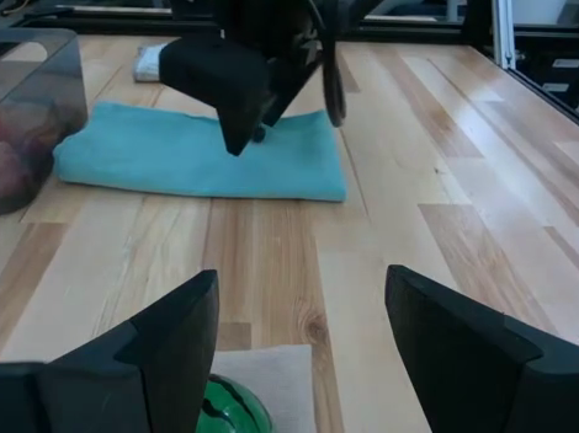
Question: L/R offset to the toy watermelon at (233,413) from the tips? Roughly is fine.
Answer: Left 2 centimetres.

